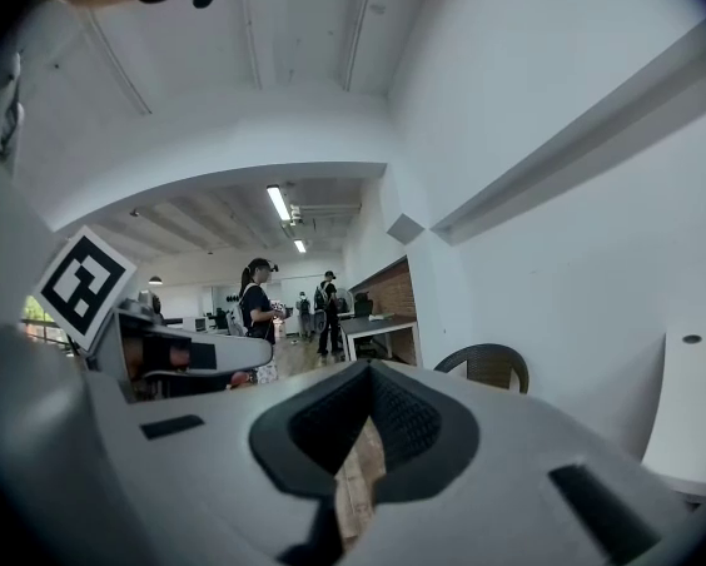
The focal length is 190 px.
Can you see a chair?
Yes.
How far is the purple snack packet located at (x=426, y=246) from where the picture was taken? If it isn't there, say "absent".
absent
